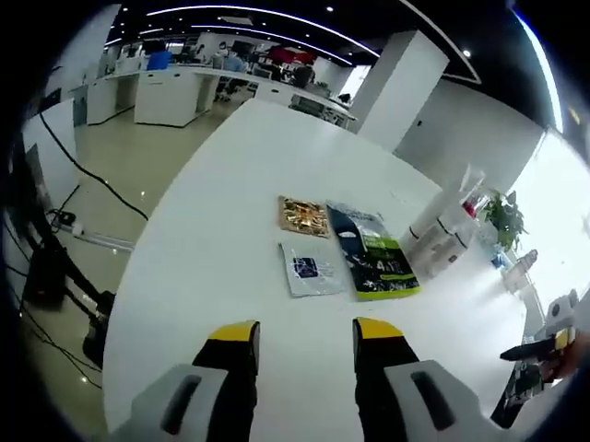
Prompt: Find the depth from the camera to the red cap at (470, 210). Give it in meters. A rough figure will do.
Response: That's 0.22 m.

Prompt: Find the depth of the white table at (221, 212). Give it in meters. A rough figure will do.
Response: That's 0.19 m.

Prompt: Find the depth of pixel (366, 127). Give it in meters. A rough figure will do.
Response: That's 2.26 m.

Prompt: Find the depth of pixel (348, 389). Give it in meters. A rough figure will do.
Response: That's 0.12 m.

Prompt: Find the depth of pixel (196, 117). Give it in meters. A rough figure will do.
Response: That's 2.06 m.

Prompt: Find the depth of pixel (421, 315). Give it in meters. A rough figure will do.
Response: That's 0.20 m.

